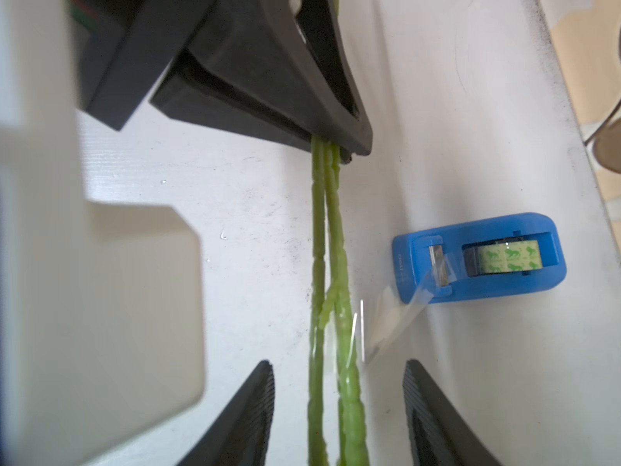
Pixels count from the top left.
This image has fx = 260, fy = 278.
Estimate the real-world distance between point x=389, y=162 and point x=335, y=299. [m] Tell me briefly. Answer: Approximately 0.182 m.
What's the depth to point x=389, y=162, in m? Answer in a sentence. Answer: Its depth is about 0.222 m.
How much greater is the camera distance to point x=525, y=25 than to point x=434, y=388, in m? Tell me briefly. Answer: Around 0.205 m, I think.
